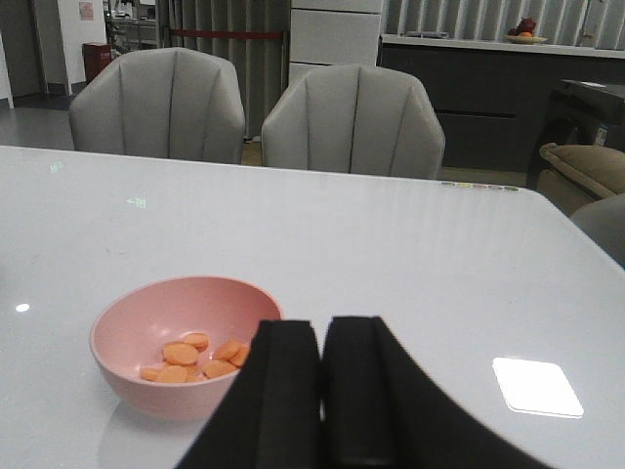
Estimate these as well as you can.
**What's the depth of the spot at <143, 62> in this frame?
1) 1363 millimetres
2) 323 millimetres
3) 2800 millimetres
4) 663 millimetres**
1)

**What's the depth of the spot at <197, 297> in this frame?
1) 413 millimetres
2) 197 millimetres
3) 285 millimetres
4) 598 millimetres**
1)

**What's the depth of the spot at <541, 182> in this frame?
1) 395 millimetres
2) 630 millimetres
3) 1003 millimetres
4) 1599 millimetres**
4)

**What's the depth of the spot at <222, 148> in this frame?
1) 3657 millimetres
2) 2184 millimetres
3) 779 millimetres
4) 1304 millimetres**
4)

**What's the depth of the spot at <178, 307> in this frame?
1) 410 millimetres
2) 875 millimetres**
1)

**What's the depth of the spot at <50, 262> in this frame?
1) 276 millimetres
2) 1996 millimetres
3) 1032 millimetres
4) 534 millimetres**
4)

